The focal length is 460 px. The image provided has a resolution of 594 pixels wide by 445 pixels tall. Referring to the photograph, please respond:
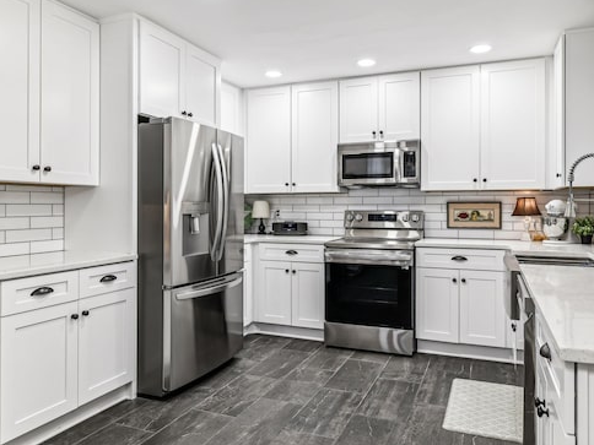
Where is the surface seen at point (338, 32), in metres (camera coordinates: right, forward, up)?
(0.29, 3.16, 1.33)

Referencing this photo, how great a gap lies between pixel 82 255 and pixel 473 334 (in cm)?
292

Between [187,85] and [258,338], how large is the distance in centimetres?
232

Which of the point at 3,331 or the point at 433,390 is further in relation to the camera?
the point at 433,390

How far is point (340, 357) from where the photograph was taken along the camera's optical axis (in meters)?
3.76

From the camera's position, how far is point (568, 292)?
1584 mm

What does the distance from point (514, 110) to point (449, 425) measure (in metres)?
2.52

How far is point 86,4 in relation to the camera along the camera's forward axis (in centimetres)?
280

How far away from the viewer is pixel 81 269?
2.60 meters

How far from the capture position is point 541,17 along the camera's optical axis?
2872 millimetres

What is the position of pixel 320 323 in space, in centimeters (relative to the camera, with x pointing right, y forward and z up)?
(22, 415, -90)

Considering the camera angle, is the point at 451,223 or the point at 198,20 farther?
the point at 451,223

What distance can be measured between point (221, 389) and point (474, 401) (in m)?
1.62

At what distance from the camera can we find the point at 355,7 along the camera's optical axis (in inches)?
109

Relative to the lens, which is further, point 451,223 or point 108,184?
point 451,223

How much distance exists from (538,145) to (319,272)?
2.10 metres

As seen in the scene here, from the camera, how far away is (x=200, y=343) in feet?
10.4

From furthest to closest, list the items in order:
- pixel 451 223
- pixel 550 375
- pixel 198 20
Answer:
pixel 451 223
pixel 198 20
pixel 550 375

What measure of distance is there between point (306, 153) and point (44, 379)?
285 centimetres

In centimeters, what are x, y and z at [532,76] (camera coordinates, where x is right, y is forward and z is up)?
(190, 364, 118)

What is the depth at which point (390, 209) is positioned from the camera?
4.40 m

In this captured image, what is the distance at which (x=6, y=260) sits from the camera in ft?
8.67

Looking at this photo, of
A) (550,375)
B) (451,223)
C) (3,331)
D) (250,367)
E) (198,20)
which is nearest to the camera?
(550,375)
